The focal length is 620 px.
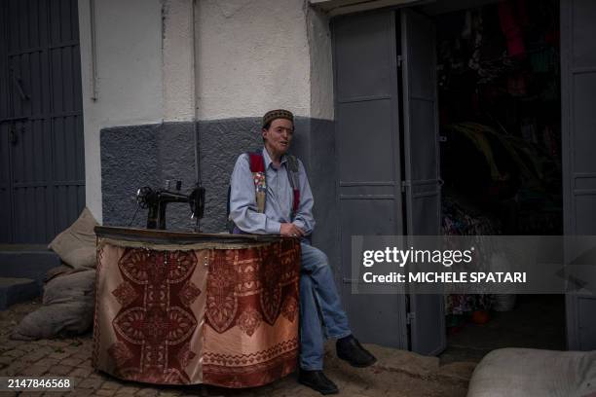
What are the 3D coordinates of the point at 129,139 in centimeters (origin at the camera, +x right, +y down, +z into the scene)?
(-163, -57, 597)

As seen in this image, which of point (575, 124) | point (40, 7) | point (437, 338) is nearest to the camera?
point (575, 124)

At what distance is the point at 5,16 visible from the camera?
23.0 feet

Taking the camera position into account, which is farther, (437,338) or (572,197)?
(437,338)

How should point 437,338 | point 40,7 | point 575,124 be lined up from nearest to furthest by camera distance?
point 575,124 → point 437,338 → point 40,7

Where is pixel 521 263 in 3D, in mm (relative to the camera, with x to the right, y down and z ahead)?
(2463, 714, 6816)

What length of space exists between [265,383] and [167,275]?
0.97 metres

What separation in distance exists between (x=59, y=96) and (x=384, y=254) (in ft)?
13.1

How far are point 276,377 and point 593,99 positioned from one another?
2891mm

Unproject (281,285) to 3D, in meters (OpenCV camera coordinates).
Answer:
(-0.11, 0.59, 4.22)

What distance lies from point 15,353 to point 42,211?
2.29m

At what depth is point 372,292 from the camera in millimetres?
5211

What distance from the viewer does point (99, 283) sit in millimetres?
4473

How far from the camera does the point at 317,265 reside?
14.5 feet

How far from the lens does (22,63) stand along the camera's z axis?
273 inches

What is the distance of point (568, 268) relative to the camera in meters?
4.43

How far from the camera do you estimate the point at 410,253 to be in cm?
512

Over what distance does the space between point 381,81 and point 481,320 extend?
2894mm

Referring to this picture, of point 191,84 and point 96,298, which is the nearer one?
point 96,298

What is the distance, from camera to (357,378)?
15.3 feet

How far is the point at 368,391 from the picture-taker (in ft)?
14.6

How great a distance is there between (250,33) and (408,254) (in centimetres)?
230
